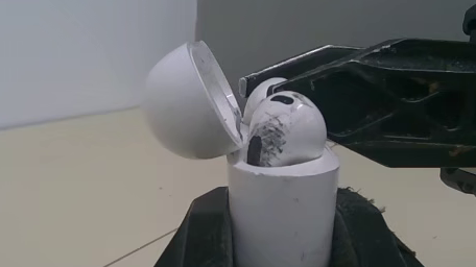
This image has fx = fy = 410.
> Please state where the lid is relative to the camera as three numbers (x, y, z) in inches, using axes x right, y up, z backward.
(-0.3, 0.4, -2.7)
